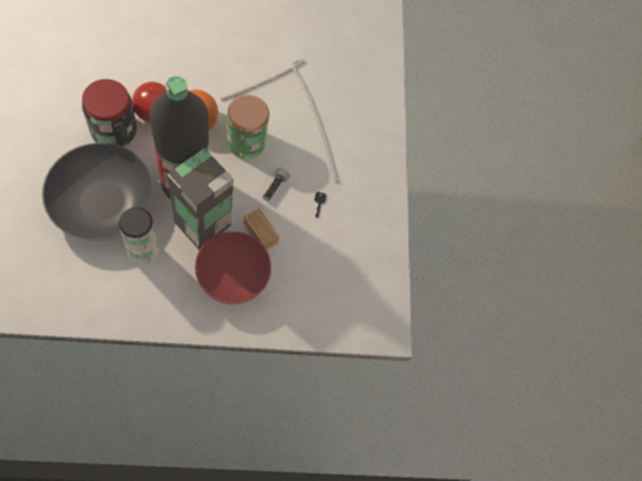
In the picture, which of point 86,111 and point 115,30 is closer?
point 86,111

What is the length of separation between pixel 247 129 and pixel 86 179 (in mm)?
305

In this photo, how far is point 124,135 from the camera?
122.9 centimetres

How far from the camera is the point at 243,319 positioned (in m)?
1.18

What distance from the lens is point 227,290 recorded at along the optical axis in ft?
3.90

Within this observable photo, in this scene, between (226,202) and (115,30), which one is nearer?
(226,202)

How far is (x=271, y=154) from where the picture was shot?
1.30m

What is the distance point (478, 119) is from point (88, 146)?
1652 mm

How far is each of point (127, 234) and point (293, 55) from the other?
54.4cm

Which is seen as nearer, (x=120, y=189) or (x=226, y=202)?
(x=226, y=202)

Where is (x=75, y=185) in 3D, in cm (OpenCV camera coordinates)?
(-43.6, -9.7, 121.6)

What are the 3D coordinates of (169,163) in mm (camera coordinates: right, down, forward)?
(-244, -123, 1103)

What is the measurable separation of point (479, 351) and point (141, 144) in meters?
1.35

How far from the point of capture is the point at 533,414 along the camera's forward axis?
2.15 m

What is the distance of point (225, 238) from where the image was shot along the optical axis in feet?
3.92

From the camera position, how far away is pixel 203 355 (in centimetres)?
206.6

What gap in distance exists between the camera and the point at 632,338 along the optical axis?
228.6cm
